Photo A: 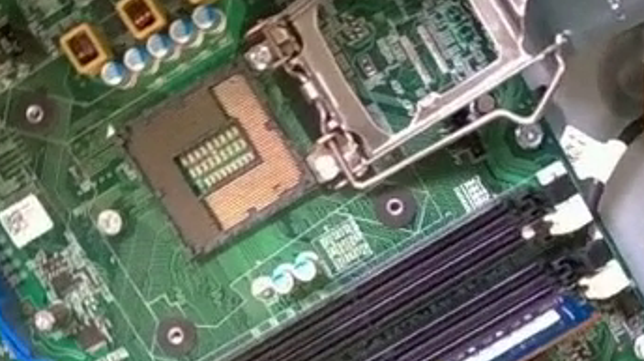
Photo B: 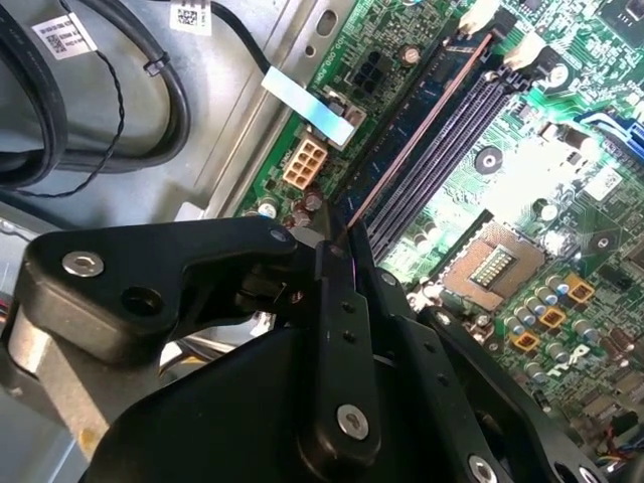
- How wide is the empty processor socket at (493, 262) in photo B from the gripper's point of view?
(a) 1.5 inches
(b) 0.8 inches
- a
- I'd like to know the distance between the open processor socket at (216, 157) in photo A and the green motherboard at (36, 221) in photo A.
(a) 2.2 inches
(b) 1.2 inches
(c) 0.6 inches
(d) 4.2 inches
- a
